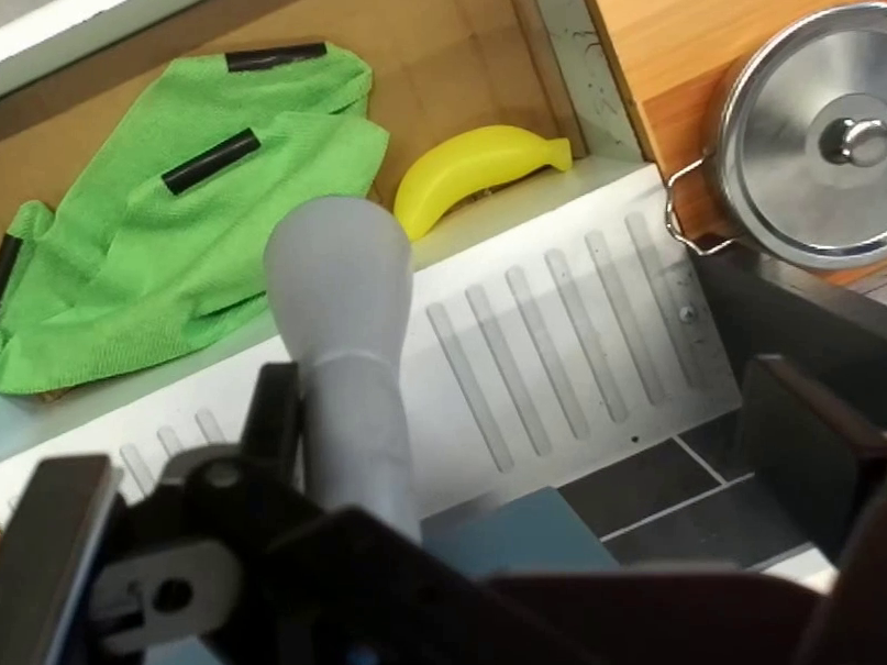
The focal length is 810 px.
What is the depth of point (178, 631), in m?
0.115
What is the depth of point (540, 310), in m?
0.346
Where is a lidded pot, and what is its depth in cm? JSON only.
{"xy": [846, 134], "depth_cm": 29.5}
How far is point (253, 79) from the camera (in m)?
0.392
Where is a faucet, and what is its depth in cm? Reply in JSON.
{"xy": [346, 287], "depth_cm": 18.5}
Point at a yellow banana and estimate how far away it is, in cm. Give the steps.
Location: (473, 173)
Opposite edges: (461, 134), (488, 192)
Apparent size = √((488 − 461)² + (192 − 134)²) = 64 px
Physical size ≈ 3.2 cm
Depth = focal length × physical size / apparent size = 810 × 3.2 / 64 = 40.5 cm
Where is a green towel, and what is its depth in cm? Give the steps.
Location: (214, 211)
Opposite edges: (0, 394), (354, 55)
Apparent size = √((354 − 0)² + (394 − 55)²) = 490 px
Physical size ≈ 24.6 cm
Depth = focal length × physical size / apparent size = 810 × 24.6 / 490 = 40.7 cm
